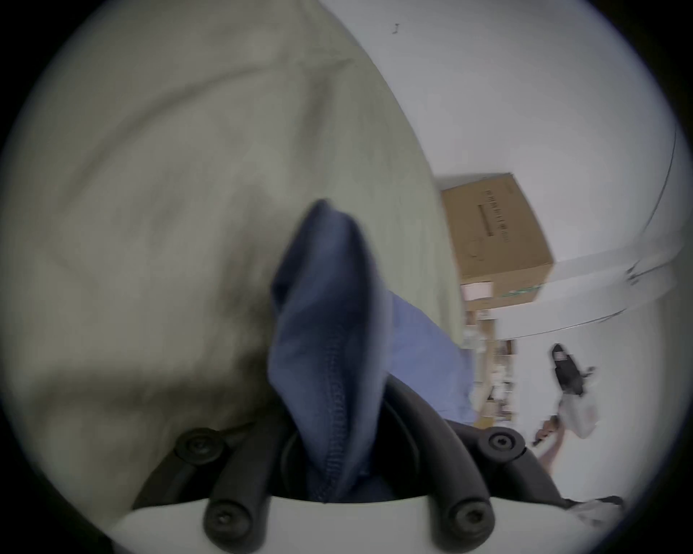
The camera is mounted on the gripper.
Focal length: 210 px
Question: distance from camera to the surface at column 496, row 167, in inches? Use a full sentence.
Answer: Measured from the camera, the surface at column 496, row 167 is 33.5 in away.

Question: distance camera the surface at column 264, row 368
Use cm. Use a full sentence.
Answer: From the lens, the surface at column 264, row 368 is about 10.2 cm away.

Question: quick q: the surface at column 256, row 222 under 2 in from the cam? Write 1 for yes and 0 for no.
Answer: 0

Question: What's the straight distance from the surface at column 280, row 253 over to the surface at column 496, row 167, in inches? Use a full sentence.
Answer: The Euclidean distance from the surface at column 280, row 253 to the surface at column 496, row 167 measures 51.1 in.

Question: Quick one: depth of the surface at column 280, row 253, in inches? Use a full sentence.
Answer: The surface at column 280, row 253 lies at roughly 5.0 in from the camera.

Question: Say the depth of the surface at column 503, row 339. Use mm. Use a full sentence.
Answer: The surface at column 503, row 339 appears at a camera distance of 2296 mm.

